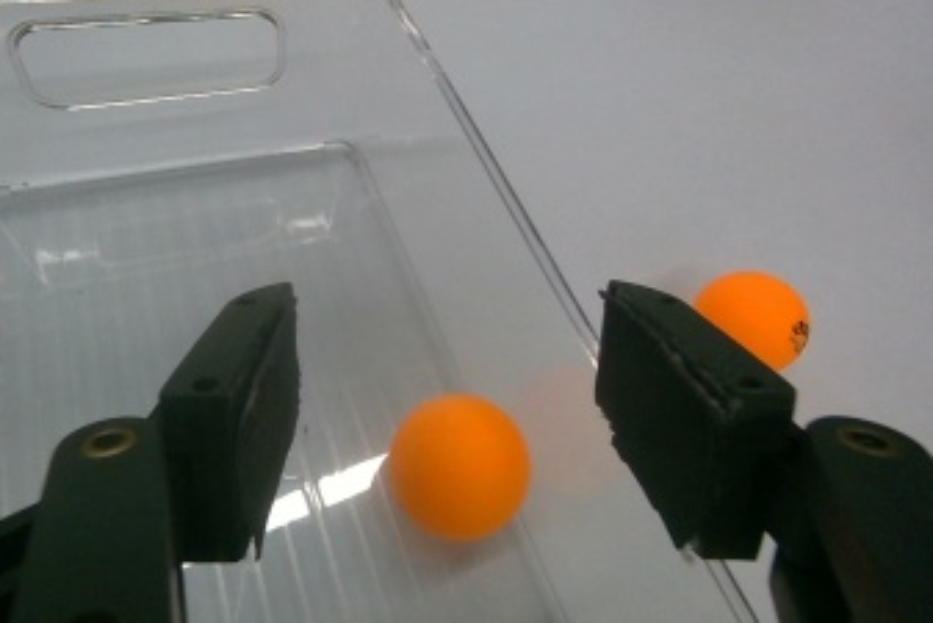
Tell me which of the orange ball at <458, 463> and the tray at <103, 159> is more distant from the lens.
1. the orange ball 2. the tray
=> 2. the tray
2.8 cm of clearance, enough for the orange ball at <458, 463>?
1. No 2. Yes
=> 1. No
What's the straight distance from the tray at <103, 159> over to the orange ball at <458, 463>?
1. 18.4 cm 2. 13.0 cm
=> 1. 18.4 cm
